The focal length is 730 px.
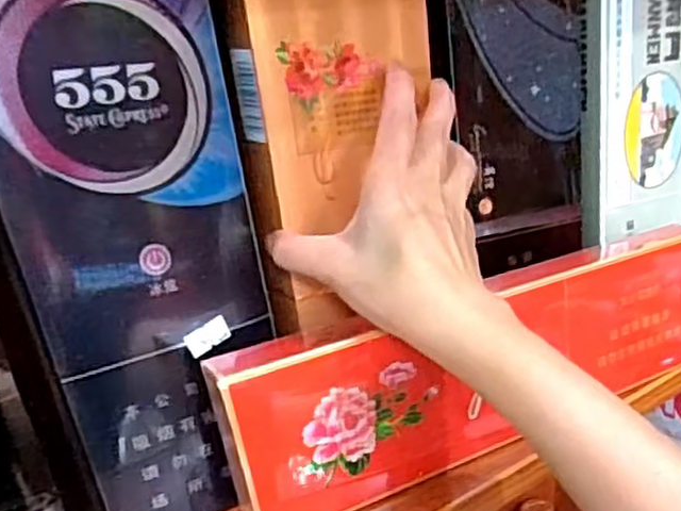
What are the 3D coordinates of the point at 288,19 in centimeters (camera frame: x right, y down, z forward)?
(-1.9, -10.6, 37.9)

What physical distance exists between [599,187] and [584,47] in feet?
0.292

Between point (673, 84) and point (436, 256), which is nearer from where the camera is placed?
point (436, 256)

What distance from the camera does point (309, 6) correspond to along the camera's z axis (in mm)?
384

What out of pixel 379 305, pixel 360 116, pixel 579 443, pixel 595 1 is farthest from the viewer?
pixel 595 1

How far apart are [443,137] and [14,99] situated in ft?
0.608

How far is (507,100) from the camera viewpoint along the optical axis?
0.457 meters

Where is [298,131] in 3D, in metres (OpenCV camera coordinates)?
(-0.016, -0.057, 0.385)

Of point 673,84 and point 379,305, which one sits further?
point 673,84

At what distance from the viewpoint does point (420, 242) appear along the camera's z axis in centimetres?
34.5

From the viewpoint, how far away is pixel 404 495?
0.385m

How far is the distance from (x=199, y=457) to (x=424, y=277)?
0.498ft

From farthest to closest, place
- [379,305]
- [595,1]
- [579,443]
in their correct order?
[595,1]
[379,305]
[579,443]

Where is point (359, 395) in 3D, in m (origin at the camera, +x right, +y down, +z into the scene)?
(0.011, 0.072, 0.369)

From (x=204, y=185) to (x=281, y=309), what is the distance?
7.4 cm

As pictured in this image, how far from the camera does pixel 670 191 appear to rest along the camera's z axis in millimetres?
504

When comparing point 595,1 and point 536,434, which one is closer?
point 536,434

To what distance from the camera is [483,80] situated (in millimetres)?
448

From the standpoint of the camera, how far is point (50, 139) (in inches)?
13.13

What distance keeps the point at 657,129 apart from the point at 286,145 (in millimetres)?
266

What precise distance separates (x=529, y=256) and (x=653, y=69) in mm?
147

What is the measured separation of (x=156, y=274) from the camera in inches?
14.14

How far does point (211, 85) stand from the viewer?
363 mm
